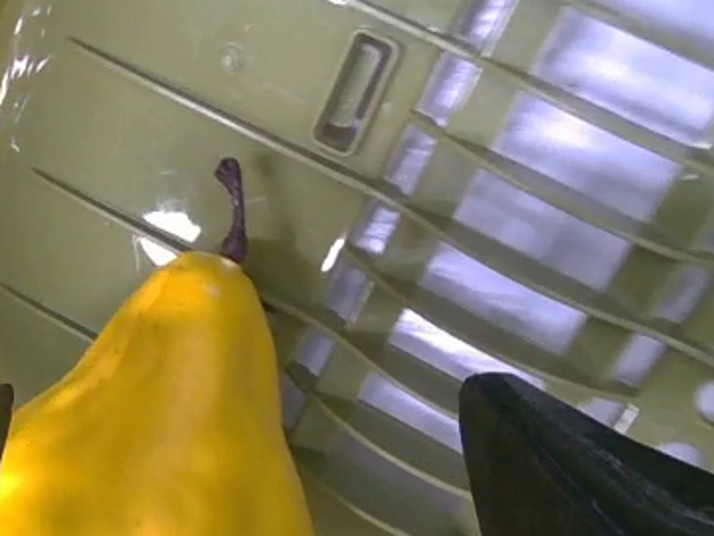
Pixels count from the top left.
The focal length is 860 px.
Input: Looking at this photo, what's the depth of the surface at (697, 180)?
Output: Estimated at 163 millimeters.
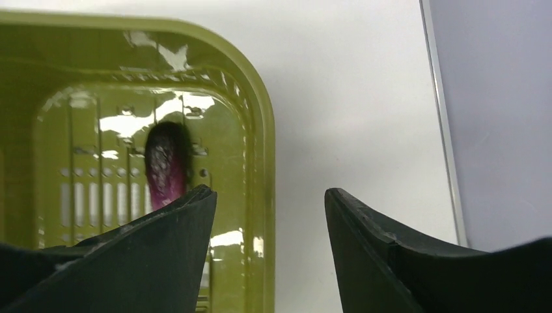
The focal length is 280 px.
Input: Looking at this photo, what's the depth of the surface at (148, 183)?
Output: Estimated at 307 millimeters.
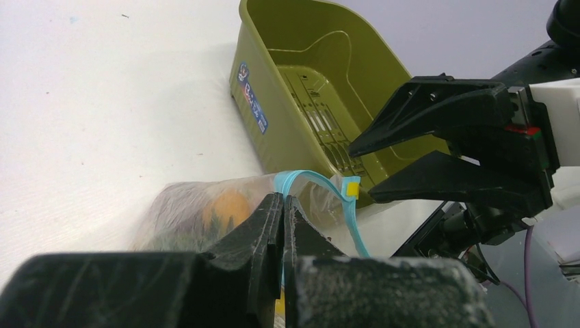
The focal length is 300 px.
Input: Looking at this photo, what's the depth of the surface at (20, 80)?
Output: Estimated at 399 millimeters.
